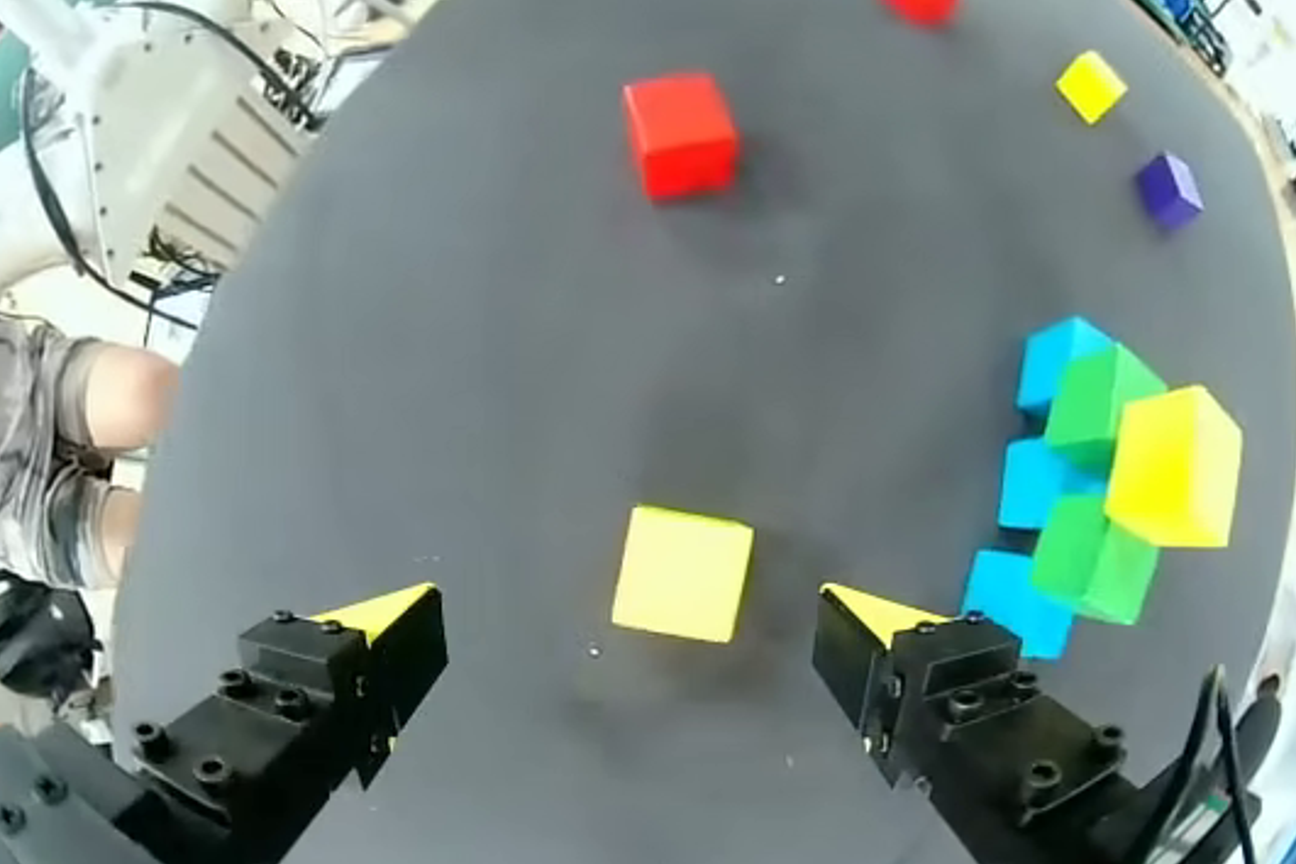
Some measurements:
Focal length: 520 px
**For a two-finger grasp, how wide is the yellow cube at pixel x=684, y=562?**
About 3.0 cm

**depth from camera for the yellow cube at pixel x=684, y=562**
About 12.0 cm

